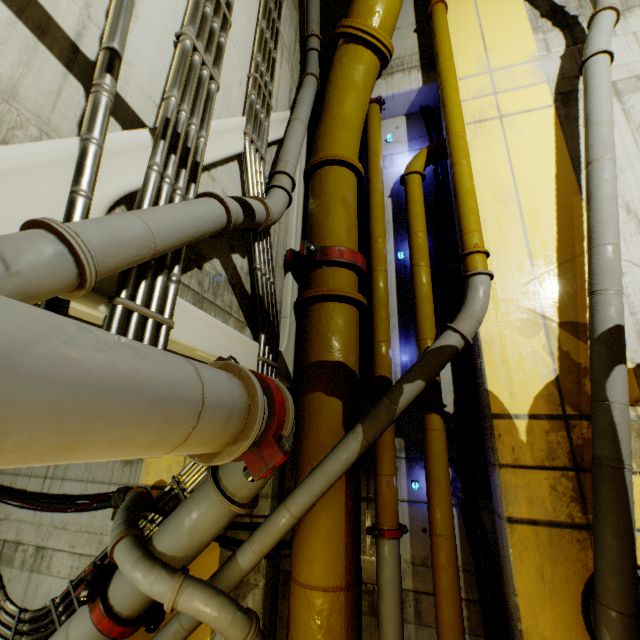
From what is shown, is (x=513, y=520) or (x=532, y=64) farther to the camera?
(x=532, y=64)

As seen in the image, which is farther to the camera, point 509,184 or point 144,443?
point 509,184

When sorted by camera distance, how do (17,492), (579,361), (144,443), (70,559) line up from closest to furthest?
(144,443), (579,361), (70,559), (17,492)

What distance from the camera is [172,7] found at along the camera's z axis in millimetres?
2445

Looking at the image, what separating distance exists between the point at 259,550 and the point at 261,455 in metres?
1.72

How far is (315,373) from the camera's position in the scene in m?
3.75

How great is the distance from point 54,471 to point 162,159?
5019mm

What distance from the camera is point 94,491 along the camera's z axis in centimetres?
434

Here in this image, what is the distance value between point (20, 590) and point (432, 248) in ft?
23.4

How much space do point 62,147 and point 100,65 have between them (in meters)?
0.59

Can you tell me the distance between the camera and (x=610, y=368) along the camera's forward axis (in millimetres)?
2766

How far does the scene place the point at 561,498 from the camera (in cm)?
296

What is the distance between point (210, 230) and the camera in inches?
83.3

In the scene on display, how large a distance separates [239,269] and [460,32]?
5647 mm

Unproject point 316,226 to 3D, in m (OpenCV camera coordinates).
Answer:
(-0.05, -1.31, 4.47)

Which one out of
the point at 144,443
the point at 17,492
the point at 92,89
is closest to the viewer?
the point at 144,443

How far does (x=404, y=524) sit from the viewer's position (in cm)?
348

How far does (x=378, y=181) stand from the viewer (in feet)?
15.7

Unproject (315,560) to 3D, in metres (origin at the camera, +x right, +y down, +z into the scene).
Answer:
(-0.04, 2.34, 3.11)

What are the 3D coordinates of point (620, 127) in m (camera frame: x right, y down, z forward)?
(3.73, -2.39, 3.97)

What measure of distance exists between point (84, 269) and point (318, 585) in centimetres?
339

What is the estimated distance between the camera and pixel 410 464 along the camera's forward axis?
379 cm

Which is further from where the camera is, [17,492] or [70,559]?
[17,492]
